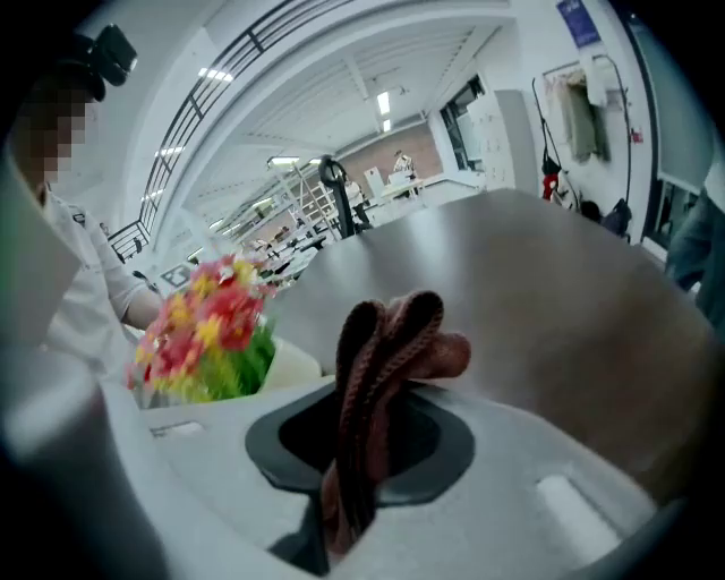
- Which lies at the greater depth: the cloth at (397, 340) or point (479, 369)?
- I'd go with point (479, 369).
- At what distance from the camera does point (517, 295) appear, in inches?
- I'd say 7.2in.
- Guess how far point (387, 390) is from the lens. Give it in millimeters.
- Maybe 80mm.
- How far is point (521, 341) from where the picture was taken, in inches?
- About 5.6in from the camera.
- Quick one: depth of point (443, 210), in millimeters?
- The camera is 491mm from point (443, 210).
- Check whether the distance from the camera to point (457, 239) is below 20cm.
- No
